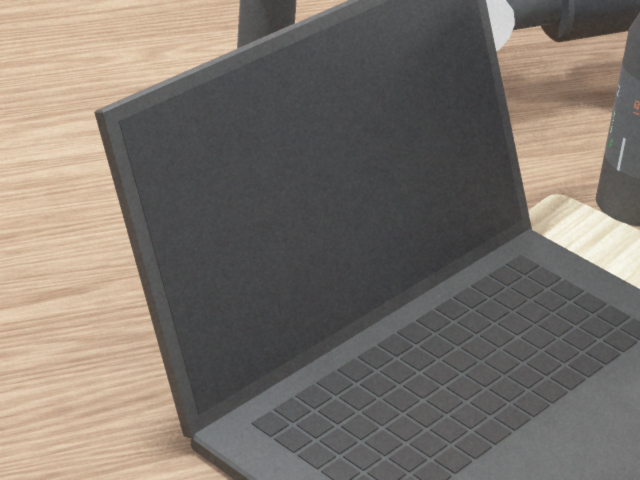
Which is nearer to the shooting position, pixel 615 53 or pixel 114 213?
pixel 114 213

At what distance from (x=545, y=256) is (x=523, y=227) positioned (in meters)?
0.032

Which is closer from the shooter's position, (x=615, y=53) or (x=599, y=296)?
(x=599, y=296)

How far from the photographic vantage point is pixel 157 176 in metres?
1.032

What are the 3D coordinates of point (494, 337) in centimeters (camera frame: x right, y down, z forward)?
(11.2, 6.3, 116.4)

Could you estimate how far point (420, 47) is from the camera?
46.39 inches

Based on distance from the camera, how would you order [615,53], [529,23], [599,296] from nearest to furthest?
[599,296] < [529,23] < [615,53]

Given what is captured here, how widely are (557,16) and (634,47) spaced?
5.86 inches

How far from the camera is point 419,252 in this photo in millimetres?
1192

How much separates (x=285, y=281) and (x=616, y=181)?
308 mm

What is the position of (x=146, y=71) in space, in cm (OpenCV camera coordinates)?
(-13.8, -13.4, 143.5)

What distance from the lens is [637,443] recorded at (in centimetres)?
109.0

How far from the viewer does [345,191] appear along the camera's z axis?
1139mm

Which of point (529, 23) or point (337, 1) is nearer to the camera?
point (529, 23)

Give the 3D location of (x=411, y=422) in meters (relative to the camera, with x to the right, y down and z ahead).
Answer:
(0.055, 0.110, 1.088)

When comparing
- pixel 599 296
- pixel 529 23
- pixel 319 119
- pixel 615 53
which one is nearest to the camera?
pixel 319 119

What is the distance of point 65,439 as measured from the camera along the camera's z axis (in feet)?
3.517

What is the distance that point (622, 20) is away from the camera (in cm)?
138.7

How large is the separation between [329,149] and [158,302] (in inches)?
6.33

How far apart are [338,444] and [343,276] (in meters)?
0.124

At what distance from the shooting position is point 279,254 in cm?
110.3

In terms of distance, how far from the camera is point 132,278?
3.964ft

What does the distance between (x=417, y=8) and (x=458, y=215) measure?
5.66 inches
